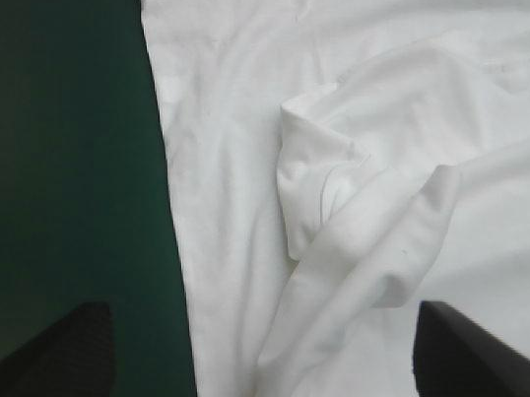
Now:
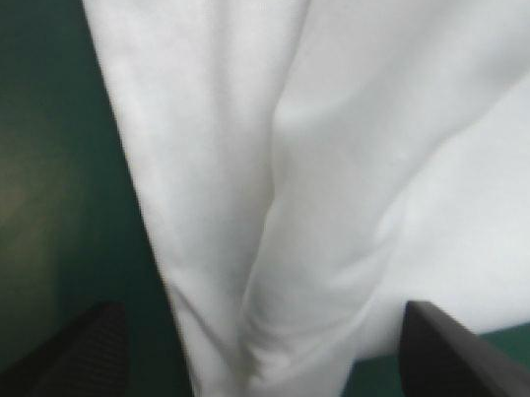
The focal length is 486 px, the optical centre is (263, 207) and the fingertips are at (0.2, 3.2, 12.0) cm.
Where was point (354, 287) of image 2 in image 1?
out of view
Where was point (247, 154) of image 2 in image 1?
[246, 377]
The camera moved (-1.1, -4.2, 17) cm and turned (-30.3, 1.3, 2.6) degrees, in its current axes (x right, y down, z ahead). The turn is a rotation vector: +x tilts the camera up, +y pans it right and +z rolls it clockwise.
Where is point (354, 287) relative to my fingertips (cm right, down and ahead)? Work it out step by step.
Match in image 1: out of view, so can't triangulate
Depth ≈ 9.3 cm
Right of the camera = (x - centre x) × depth / focal length = (354 - 263) × 9.3 / 486 = 1.7 cm
Down from the camera = (y - centre y) × depth / focal length = (287 - 207) × 9.3 / 486 = 1.5 cm
From the fingertips = (right, down, depth) - fingertips = (1.7, 1.5, 9.3) - (0.2, 3.2, 12.0) = (1.5, -1.7, -2.7) cm
If I closed now, would that point be between the fingertips? no
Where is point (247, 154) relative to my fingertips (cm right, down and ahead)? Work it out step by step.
Match in image 1: (246, 377)
Lens distortion: small
Without the rotation = (246, 377) rotated by (30.3, -1.3, -2.6) degrees = (237, 113)
Parallax in y = 113 - 154 = -41 px
Pixels from centre = 113 - 207 = -94 px
Depth = (focal length × move down - pixels from centre × move ahead) / parallax = (486 × (-4.2) - (-94) × 17) / (-41) = (-2041.2 - (-1598)) / (-41) = -443.2 / (-41) = 10.8 cm
Right of the camera = (x - centre x) × depth / focal length = (247 - 263) × 10.8 / 486 = -0.4 cm
Down from the camera = (y - centre y) × depth / focal length = (154 - 207) × 10.8 / 486 = -1.2 cm
From the fingertips = (right, down, depth) - fingertips = (-0.4, -1.2, 10.8) - (0.2, 3.2, 12.0) = (-0.6, -4.4, -1.2) cm
If I closed now, would that point be between the fingertips? no
